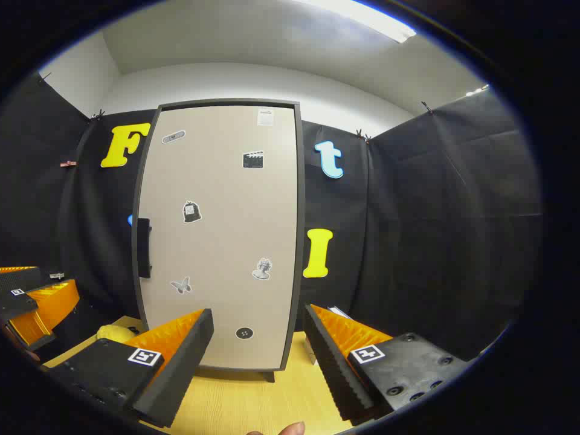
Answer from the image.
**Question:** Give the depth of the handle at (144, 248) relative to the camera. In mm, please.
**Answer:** ~351 mm

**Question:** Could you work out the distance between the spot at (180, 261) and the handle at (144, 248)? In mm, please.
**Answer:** ~98 mm

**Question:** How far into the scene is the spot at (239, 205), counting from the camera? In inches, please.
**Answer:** ~16.5 in

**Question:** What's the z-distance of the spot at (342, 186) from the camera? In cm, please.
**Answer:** ~114.4 cm

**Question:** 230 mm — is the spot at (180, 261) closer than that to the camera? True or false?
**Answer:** false

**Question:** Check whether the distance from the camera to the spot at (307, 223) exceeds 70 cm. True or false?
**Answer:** true

